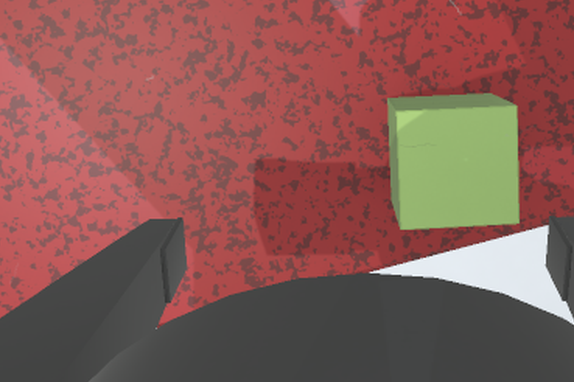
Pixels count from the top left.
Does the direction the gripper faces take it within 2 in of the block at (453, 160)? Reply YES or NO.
YES
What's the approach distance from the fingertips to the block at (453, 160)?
2.2 cm
